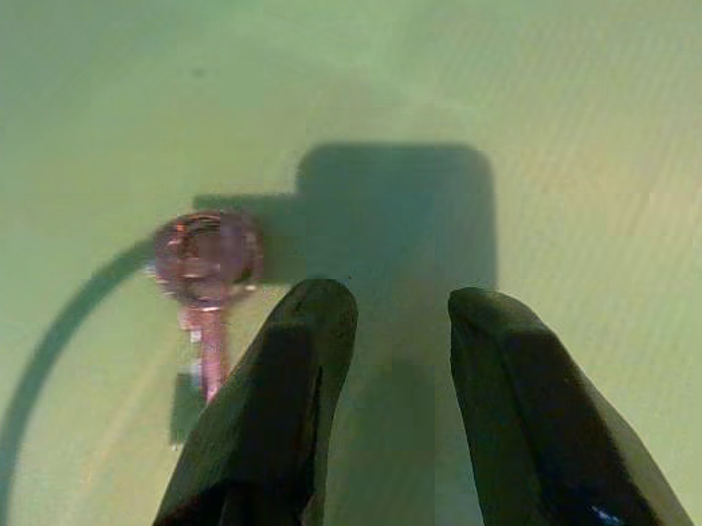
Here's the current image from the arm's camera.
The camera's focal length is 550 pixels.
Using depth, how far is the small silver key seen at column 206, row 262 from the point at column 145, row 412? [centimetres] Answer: 3.2 centimeters
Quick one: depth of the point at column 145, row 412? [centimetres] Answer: Around 10.8 centimeters.
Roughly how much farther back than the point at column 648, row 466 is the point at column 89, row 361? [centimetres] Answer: The gap is 5.0 centimeters.
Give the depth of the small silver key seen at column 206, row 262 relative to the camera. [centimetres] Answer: The depth is 11.4 centimeters.
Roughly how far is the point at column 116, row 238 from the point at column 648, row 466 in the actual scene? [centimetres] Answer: approx 10.6 centimeters
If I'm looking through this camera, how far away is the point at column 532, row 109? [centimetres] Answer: That's 11.9 centimeters.
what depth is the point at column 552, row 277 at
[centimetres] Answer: About 11.0 centimeters from the camera.
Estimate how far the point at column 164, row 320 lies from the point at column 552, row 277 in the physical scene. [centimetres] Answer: Looks like 7.9 centimeters.
